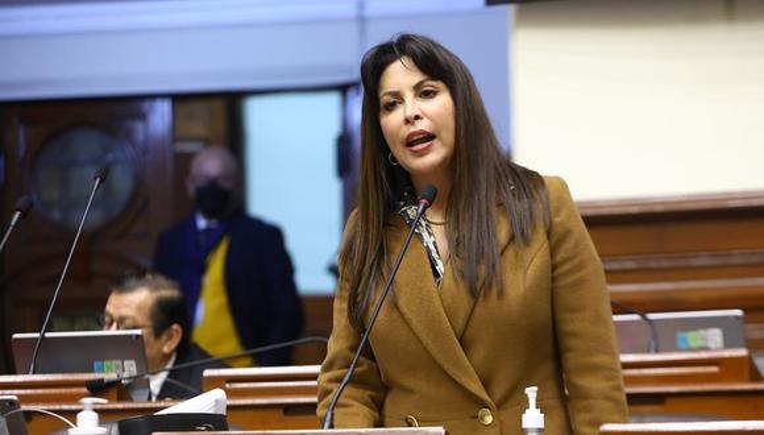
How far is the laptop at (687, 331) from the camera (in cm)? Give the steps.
Edges: (616, 334), (745, 329)
Physical size ≈ 34.6 cm
Size in pixels = √((745 - 616)² + (334 - 329)²) = 129 px
Focal length ≈ 3130 px
Distance from the camera = focal length · physical size / size in pixels = 3130 · 34.6 / 129 = 839.5 cm
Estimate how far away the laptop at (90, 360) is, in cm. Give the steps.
Edges: (14, 365), (147, 365)
Physical size ≈ 34.6 cm
Size in pixels = 147 - 14 = 133 px
Distance from the camera = focal length · physical size / size in pixels = 3130 · 34.6 / 133 = 814.3 cm
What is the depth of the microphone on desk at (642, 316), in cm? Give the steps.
Edges: (615, 300), (657, 352)
Physical size ≈ 17.7 cm
Size in pixels = √((657 - 615)² + (352 - 300)²) = 67 px
Distance from the camera = focal length · physical size / size in pixels = 3130 · 17.7 / 67 = 826.9 cm
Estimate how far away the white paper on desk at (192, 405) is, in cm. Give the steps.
Edges: (154, 413), (225, 414)
Physical size ≈ 13.0 cm
Size in pixels = √((225 - 154)² + (414 - 413)²) = 71 px
Distance from the camera = focal length · physical size / size in pixels = 3130 · 13.0 / 71 = 573.1 cm
